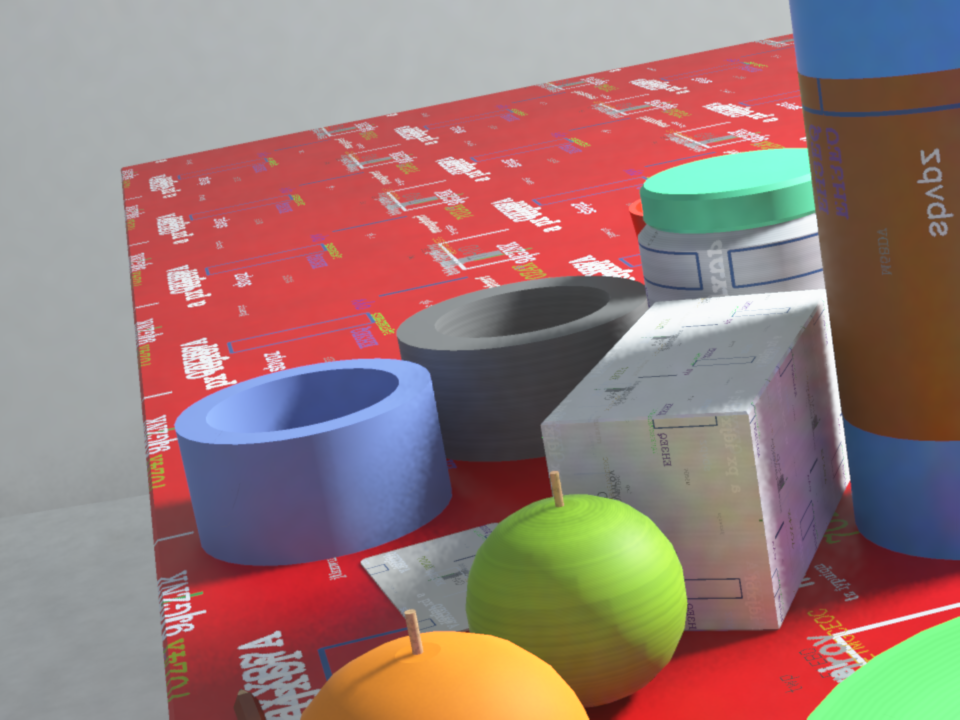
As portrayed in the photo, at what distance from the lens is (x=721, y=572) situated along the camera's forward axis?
1.878ft

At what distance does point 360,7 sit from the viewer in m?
3.15

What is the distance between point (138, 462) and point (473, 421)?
2.68m

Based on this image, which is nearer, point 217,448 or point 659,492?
point 659,492

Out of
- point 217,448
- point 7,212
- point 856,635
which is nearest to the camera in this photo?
point 856,635

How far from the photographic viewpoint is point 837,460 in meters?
0.66

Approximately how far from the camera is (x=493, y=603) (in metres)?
0.53

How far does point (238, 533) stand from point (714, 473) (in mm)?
215

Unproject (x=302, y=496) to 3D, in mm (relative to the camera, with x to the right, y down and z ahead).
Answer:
(-65, 50, 691)

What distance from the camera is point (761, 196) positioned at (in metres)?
0.68

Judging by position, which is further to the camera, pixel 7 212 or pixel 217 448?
pixel 7 212

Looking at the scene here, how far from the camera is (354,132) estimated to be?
5.822 feet

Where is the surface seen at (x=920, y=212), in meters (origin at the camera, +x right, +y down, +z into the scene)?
(0.132, -0.044, 0.570)

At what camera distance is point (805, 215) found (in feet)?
2.27

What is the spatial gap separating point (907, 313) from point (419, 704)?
0.24m

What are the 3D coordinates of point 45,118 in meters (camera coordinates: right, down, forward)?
(-0.737, -0.409, 3.215)

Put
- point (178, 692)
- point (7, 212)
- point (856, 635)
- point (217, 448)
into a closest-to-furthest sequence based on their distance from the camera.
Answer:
1. point (856, 635)
2. point (178, 692)
3. point (217, 448)
4. point (7, 212)

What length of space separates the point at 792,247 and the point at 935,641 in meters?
0.21

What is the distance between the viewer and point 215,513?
2.326ft

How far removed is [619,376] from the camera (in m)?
0.61

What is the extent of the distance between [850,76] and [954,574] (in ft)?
0.52

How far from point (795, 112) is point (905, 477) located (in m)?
0.89

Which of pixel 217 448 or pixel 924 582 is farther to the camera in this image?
pixel 217 448
